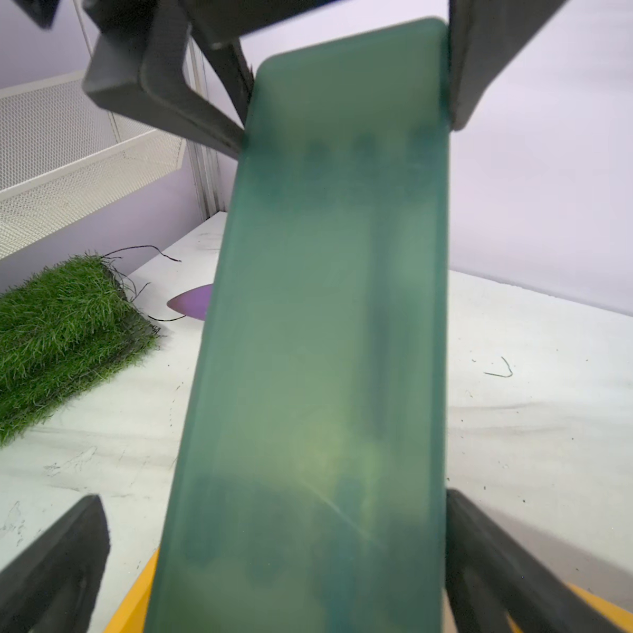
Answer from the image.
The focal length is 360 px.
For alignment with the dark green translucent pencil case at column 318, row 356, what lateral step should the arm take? 1.3 cm to the right
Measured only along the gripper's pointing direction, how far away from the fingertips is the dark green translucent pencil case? 1.7 cm
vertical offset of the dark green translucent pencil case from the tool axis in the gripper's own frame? 3.5 cm up
